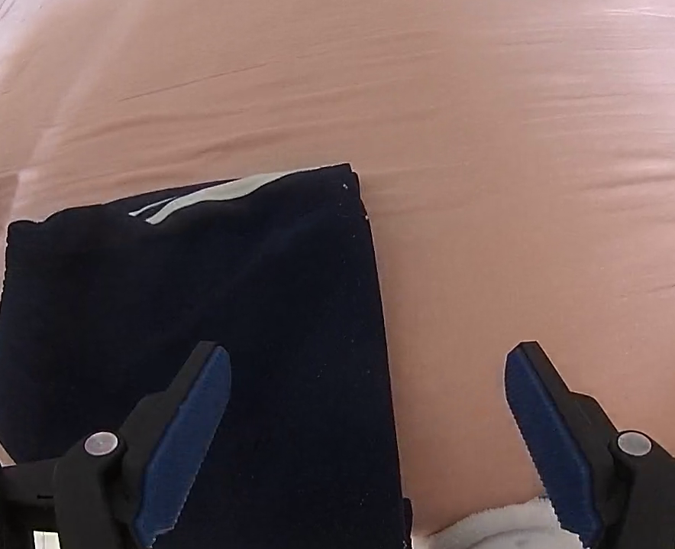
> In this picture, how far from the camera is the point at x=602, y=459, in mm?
around 69 mm
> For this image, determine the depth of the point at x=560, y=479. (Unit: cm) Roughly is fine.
around 8 cm
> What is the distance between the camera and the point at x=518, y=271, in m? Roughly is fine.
around 0.23 m
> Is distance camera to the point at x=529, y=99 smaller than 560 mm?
yes
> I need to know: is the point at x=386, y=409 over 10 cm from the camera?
yes
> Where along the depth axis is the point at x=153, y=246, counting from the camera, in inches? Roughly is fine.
around 10 in
